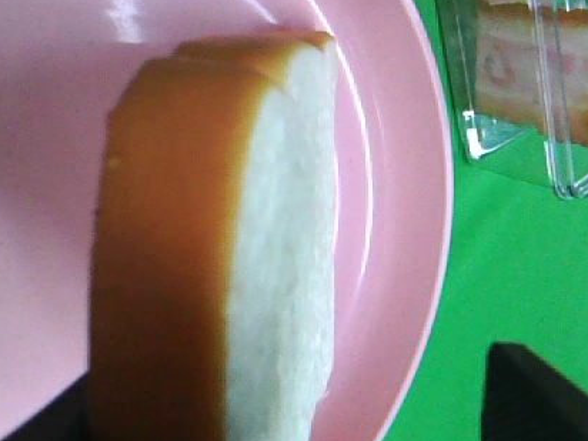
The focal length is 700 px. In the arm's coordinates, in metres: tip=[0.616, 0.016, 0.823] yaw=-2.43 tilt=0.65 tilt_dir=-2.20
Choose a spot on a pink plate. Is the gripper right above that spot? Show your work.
Pink plate: pixel (12, 14)
Spot straight below the gripper: (114, 271)
Error right in the image ~ -0.022 m
Error up in the image ~ 0.064 m
Image right, in the arm's axes = (cos(yaw), sin(yaw)) = (cos(-2.43), sin(-2.43)) = (-0.757, -0.653)
Image up, in the arm's axes = (-sin(yaw), cos(yaw)) = (0.653, -0.757)
Move = error right * image right + error up * image up = -0.022 * (-0.757, -0.653) + 0.064 * (0.653, -0.757) = (0.058, -0.034) m
Goal = tip + move = (0.616, 0.016) + (0.058, -0.034) = (0.674, -0.018) m
Distance to move = sqrt(0.058**2 + (-0.034)**2) = 0.067 m
Lined up (within 0.02 m)? 0.067 >= 0.02, so no
